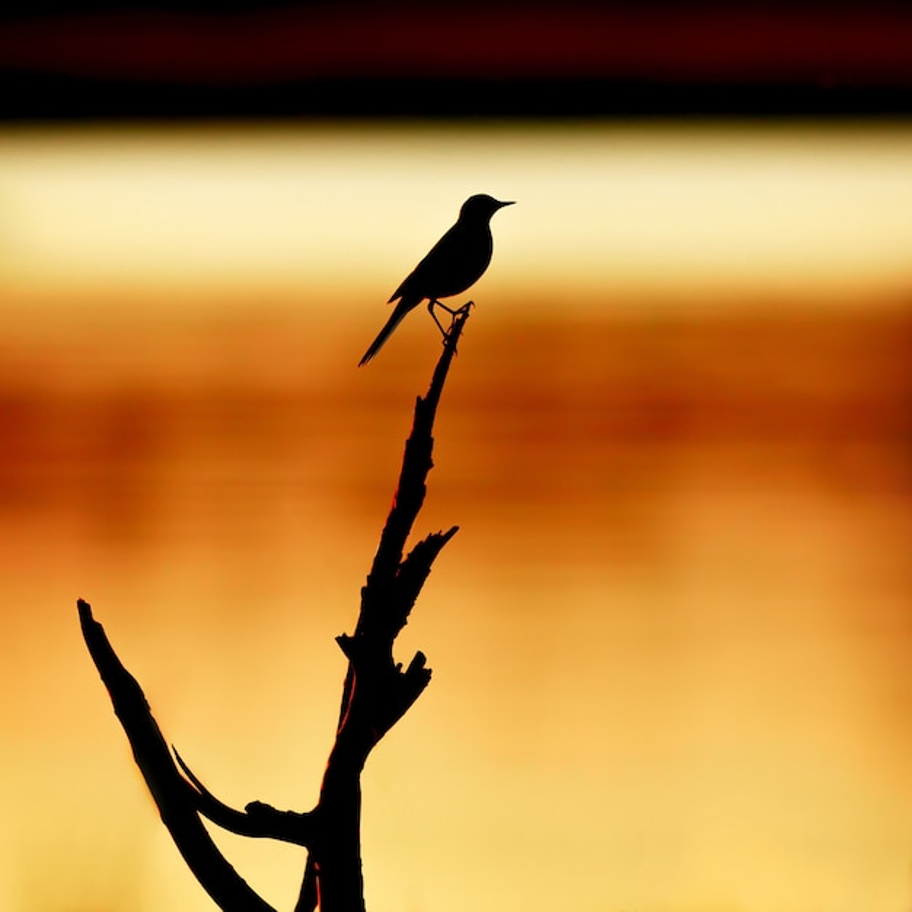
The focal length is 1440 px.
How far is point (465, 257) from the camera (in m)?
1.126
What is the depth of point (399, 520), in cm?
99.1
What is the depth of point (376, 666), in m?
1.001
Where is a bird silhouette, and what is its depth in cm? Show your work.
Pixel: (446, 267)
Edges: (360, 366), (500, 201)
Span in pixels = √((500 − 360)² + (366 − 201)²) = 216 px
True span ≈ 17.0 cm
Depth = focal length × true span / span in pixels = 1440 × 17.0 / 216 = 113.3 cm
